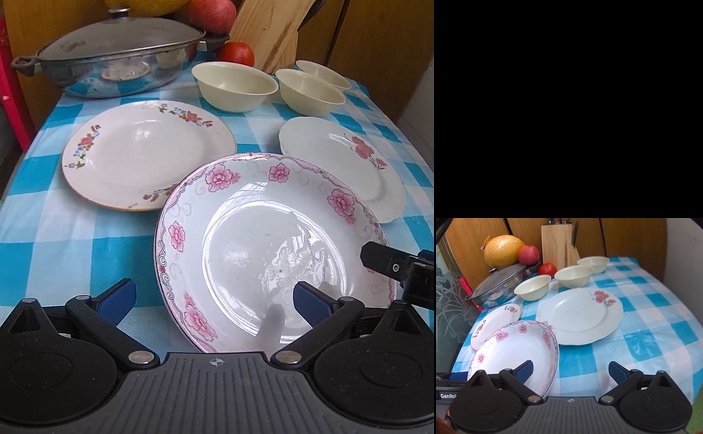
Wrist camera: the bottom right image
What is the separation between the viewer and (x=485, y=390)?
0.053m

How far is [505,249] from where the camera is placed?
0.315 meters

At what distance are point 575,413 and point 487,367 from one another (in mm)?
218

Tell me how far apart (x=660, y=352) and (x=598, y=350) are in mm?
103

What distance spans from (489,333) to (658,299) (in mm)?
438

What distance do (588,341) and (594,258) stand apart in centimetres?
37.0

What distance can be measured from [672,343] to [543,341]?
0.734 ft

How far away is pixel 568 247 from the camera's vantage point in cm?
36.6

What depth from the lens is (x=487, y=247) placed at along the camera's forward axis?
0.287 metres

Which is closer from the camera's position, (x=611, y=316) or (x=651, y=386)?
(x=651, y=386)

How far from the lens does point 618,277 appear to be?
0.345 m

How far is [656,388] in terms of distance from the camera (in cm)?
5.6

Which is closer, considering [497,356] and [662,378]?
[662,378]

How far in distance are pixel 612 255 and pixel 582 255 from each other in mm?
140

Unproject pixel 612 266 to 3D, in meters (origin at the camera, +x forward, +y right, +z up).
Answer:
(0.418, 0.164, 0.266)

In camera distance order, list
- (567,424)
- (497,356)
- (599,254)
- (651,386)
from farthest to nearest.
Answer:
(599,254), (497,356), (651,386), (567,424)

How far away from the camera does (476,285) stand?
520 millimetres

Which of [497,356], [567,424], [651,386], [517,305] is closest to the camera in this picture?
[567,424]

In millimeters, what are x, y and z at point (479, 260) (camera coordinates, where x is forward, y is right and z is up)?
(414, -459, 369)

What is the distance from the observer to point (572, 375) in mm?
169

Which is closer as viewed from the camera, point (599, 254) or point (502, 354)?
point (502, 354)

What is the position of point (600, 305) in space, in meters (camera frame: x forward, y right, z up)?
(0.250, 0.062, 0.059)

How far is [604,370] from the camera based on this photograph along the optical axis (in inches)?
6.46
